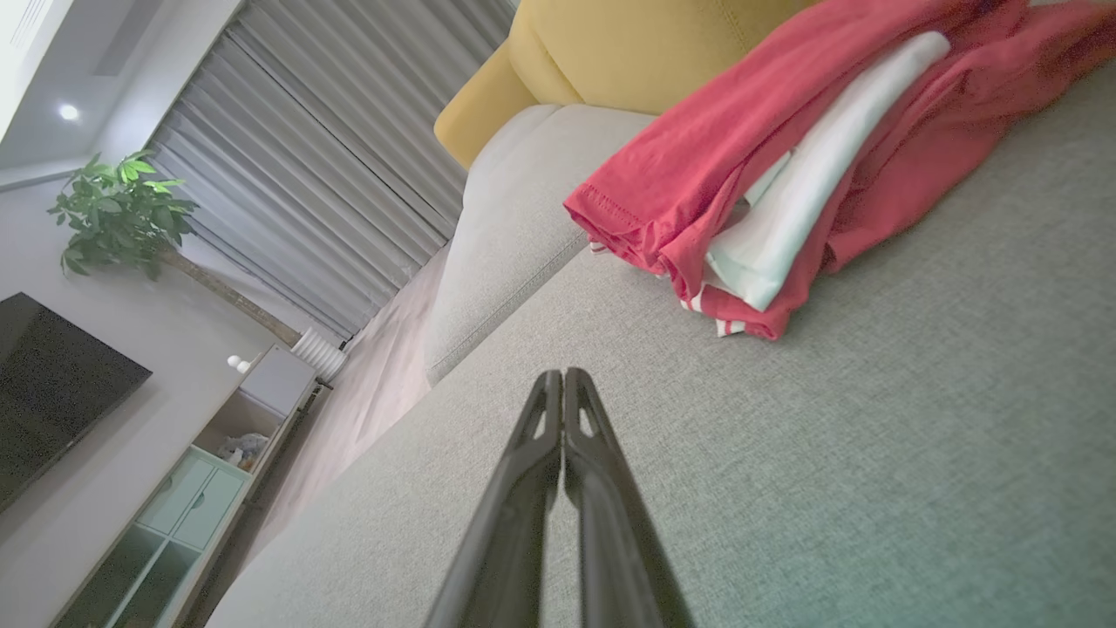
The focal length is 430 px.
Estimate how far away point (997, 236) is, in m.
0.15
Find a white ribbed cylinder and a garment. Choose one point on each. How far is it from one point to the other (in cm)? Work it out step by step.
White ribbed cylinder: pixel (319, 354), depth ≈ 320.4 cm
Garment: pixel (753, 249), depth ≈ 17.9 cm
Gap in the image plane ≈ 188.2 cm
Depth gap = 320.4 - 17.9 = 302.5 cm
Total distance = √(gap in the image plane² + depth gap²) = √(188.2² + 302.5²) = 356.3 cm
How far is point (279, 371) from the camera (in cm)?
271.6
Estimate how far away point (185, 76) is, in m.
2.83
